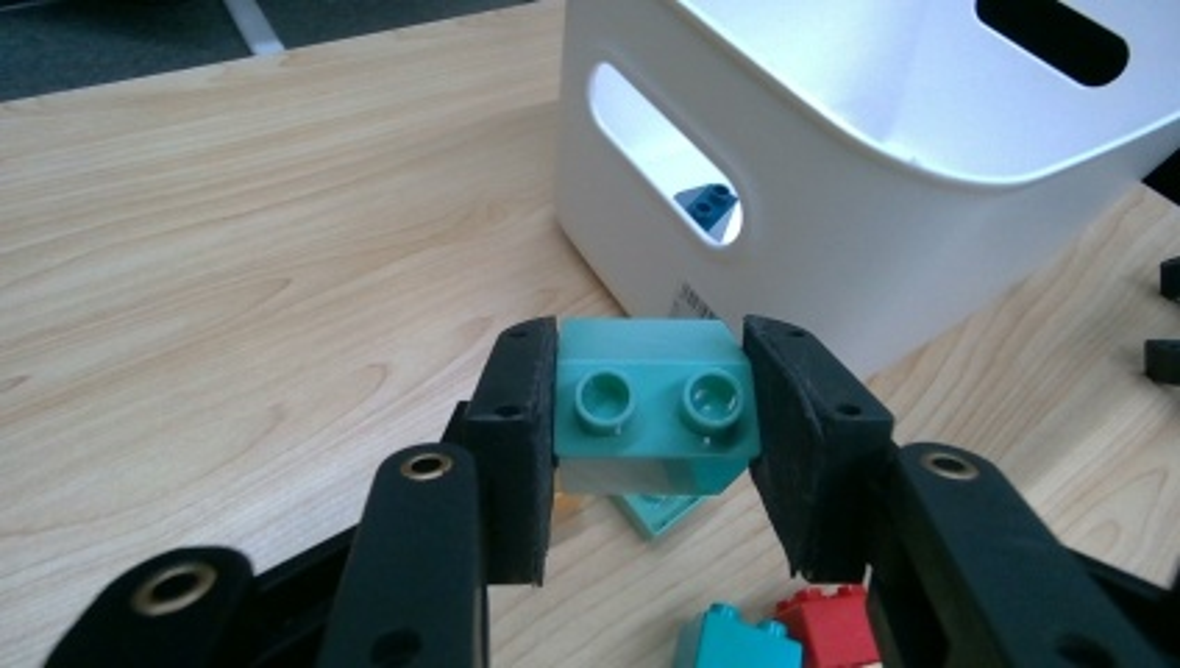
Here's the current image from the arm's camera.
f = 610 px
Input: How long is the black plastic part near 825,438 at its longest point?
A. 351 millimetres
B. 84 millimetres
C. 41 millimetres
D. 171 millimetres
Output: C.
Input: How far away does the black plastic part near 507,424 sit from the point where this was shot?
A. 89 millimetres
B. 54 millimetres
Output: A.
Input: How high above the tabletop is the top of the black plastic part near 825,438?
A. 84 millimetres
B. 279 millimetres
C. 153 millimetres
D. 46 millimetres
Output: C.
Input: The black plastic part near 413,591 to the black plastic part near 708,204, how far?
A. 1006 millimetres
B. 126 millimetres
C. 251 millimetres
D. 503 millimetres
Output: C.
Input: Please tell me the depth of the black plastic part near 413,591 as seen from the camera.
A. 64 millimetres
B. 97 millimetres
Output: A.
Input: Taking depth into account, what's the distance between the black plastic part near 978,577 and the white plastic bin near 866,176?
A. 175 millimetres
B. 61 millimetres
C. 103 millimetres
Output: C.
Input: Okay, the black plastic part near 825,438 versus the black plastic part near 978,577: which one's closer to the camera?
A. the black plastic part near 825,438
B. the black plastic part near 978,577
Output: B.
